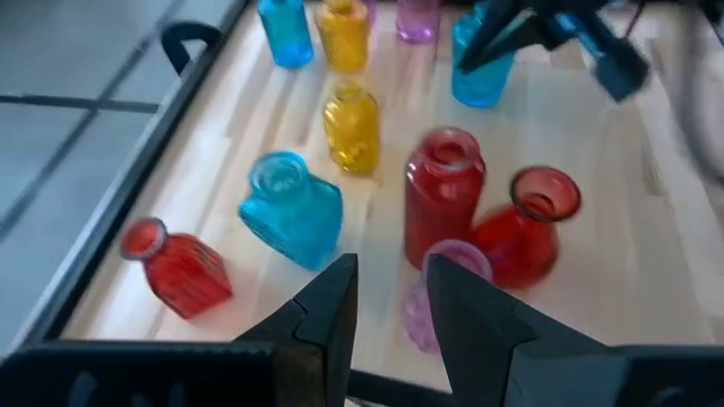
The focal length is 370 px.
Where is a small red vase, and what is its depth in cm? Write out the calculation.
Pixel: (187, 277)
Endpoints: (152, 290), (200, 242)
Span in pixels = sqrt((200 - 152)^2 + (290 - 242)^2) = 68 px
Physical span: about 5.5 cm
Distance from the camera = focal length * physical span / span in pixels = 370 * 5.5 / 68 = 29.9 cm
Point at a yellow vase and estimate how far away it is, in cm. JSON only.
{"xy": [351, 113], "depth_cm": 36.6}
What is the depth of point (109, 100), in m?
1.90
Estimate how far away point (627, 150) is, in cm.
41.9
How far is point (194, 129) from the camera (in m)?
0.49
